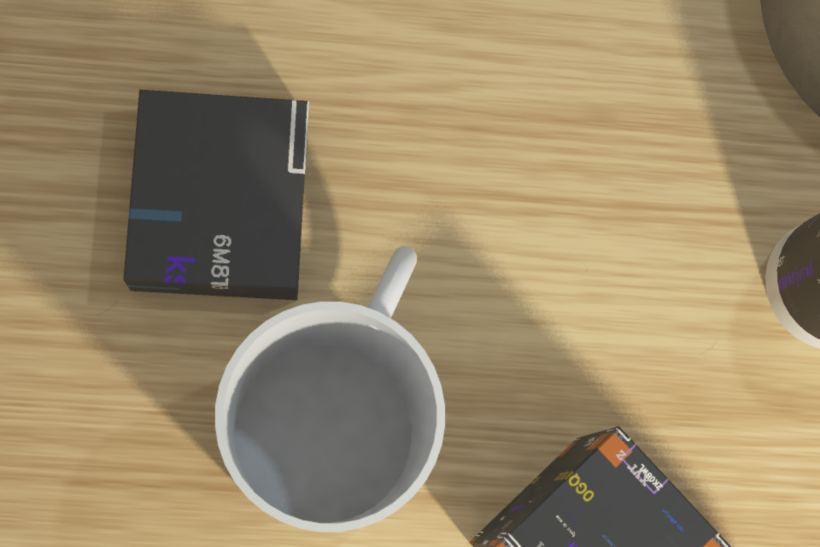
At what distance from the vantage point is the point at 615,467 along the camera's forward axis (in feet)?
1.676

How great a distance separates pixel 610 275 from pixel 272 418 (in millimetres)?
166

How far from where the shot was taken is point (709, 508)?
23.22 inches

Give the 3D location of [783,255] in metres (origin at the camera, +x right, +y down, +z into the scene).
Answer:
(0.167, -0.008, 0.592)

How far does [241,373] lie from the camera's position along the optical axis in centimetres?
51.0

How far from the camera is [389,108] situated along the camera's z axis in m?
0.610

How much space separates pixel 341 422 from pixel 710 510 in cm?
16.9

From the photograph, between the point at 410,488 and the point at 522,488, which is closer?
the point at 410,488

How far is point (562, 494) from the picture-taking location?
507 mm

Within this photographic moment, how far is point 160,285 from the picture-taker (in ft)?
1.853

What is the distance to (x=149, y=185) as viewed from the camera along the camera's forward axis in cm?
56.4

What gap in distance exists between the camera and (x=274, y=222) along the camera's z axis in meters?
0.566

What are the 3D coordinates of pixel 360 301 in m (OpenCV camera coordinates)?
(-0.022, 0.012, 0.593)

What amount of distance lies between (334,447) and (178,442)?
68 mm

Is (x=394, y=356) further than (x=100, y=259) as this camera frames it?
No

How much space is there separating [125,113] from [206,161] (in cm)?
5.6

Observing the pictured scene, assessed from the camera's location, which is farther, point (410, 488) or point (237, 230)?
point (237, 230)
